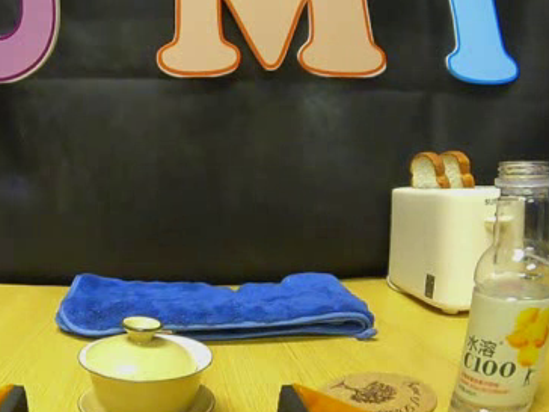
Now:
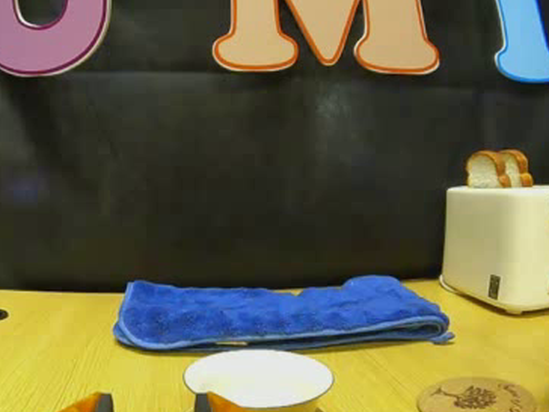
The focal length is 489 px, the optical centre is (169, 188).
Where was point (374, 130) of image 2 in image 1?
[319, 132]
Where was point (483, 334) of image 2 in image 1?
[412, 331]
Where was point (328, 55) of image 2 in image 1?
[270, 60]
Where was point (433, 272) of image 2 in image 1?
[380, 270]
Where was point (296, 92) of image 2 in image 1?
[240, 96]
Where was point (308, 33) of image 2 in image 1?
[251, 40]
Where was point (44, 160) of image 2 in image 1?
[4, 162]
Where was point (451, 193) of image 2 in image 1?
[395, 194]
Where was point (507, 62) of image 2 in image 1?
[459, 64]
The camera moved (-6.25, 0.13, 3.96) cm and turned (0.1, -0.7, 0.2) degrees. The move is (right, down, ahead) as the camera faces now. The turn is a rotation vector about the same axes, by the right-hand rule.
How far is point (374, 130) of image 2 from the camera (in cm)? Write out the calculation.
Same point in image 1: (319, 132)
Lens distortion: too large to triangulate
Estimated depth: about 63.1 cm
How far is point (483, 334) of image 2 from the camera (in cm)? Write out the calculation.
Same point in image 1: (412, 331)
Lens distortion: too large to triangulate
Estimated depth: about 41.1 cm
